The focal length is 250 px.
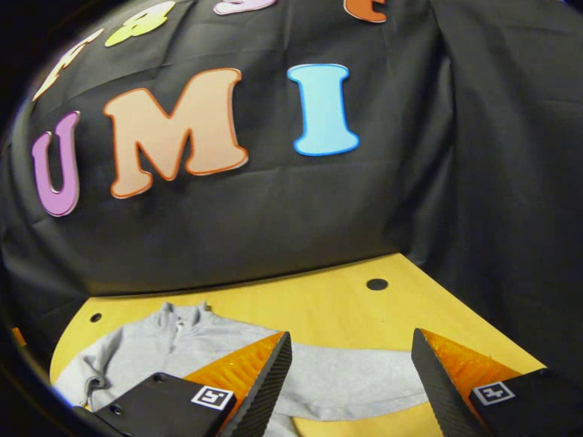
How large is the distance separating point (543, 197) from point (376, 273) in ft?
1.702

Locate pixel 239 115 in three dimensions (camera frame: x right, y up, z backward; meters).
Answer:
(-0.142, 0.287, -0.547)

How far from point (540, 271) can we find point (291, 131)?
0.787 meters

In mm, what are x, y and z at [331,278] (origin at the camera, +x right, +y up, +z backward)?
(97, -171, -589)

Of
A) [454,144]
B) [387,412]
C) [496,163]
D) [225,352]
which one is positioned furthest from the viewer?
[454,144]

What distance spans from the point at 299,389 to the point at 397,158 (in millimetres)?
661

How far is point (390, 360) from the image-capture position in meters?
0.297

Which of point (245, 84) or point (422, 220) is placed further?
point (422, 220)

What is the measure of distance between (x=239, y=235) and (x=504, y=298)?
0.791m

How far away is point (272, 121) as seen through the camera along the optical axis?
56.7 cm

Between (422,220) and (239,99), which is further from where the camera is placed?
(422,220)

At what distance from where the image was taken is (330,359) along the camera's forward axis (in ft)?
1.084

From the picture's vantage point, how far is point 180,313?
1.658 ft

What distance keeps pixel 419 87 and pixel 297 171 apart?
51.3 centimetres

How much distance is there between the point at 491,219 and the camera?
53.0cm

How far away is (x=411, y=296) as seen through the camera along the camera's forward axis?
0.446m

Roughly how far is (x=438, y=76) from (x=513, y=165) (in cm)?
45.9

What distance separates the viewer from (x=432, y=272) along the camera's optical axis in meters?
0.686

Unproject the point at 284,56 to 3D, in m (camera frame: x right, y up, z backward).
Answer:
(-0.057, 0.508, -0.535)

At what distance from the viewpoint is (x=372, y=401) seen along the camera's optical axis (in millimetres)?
229

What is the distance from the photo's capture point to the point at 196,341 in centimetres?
38.6

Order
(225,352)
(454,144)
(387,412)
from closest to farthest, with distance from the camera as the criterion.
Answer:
(387,412) → (225,352) → (454,144)

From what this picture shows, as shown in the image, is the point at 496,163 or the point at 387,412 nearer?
the point at 387,412
